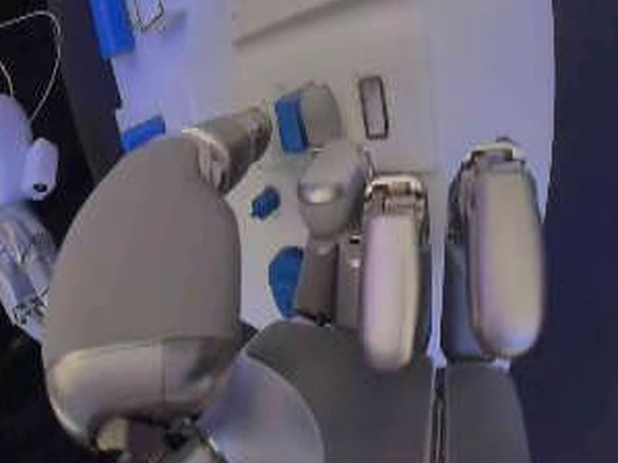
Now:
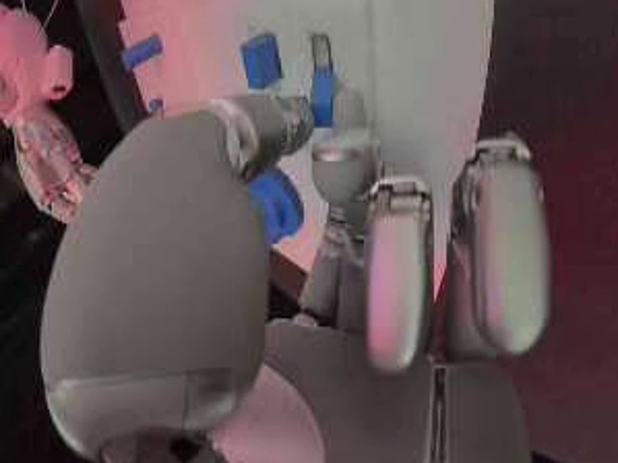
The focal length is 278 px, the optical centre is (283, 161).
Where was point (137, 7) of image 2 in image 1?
[137, 90]
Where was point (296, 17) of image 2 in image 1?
[334, 66]
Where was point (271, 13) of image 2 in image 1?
[303, 67]
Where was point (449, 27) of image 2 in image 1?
[508, 42]
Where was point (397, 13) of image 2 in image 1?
[453, 39]
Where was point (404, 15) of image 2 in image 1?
[460, 40]
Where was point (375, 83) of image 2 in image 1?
[433, 124]
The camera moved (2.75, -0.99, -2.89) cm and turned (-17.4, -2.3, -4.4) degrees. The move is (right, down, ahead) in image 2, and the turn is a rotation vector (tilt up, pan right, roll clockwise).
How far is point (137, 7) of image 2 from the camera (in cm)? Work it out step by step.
Same point in image 1: (137, 90)
Lens distortion: too large to triangulate
Depth by eye ≈ 26.5 cm
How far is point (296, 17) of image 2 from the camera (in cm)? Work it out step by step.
Same point in image 1: (334, 66)
Lens distortion: too large to triangulate
Depth by eye ≈ 13.8 cm
